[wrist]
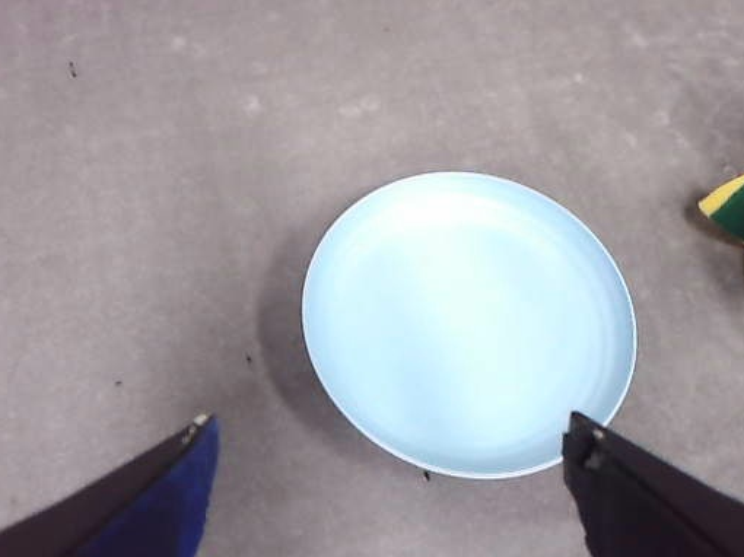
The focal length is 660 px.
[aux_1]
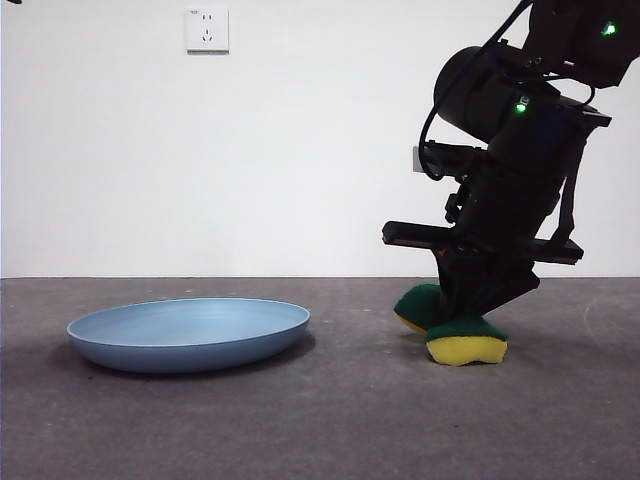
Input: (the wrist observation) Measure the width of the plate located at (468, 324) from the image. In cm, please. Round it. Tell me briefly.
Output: It measures about 20 cm.
